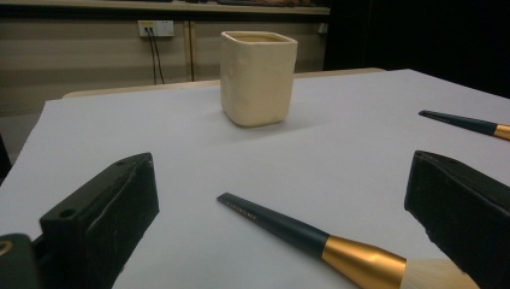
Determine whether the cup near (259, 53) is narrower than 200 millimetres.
yes
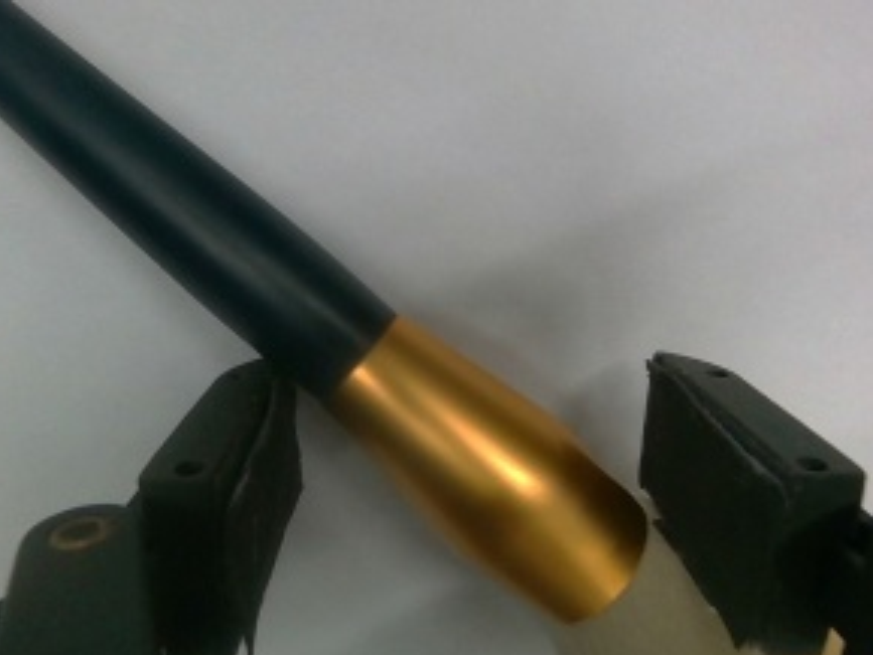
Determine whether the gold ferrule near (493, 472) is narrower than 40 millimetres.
yes
